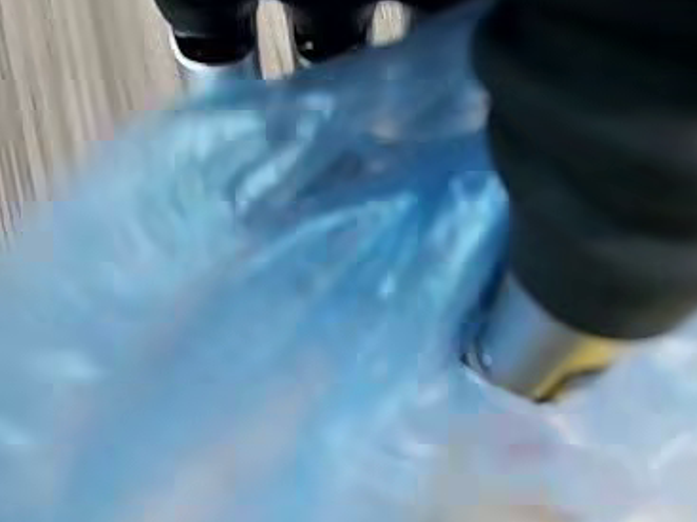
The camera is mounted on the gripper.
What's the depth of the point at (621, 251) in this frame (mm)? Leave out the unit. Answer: 72
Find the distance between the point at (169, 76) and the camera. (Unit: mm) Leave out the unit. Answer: 704
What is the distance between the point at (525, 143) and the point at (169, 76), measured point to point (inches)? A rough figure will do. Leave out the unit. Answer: 27
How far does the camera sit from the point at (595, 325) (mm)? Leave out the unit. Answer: 89
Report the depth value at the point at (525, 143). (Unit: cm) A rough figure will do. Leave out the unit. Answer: 7
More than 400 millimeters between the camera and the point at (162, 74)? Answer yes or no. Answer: yes
